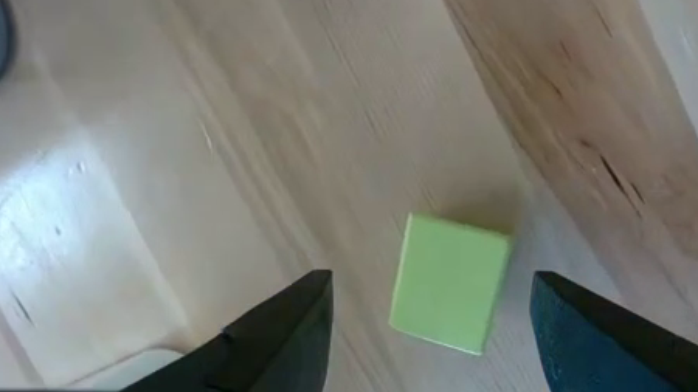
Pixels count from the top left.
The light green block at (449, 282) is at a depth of 13.8 cm.
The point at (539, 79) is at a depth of 13.6 cm.
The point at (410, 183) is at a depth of 15.4 cm.
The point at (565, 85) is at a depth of 13.4 cm.
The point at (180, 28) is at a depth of 17.3 cm.
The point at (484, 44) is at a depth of 13.9 cm.
